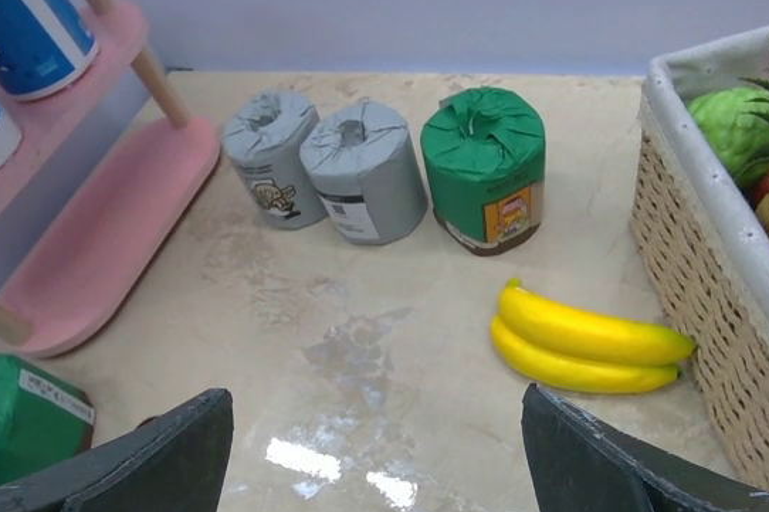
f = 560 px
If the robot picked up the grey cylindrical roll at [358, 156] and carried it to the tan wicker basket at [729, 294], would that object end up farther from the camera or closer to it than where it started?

closer

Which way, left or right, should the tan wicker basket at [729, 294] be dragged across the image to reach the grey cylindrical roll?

left

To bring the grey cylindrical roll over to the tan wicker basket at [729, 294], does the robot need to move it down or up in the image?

down

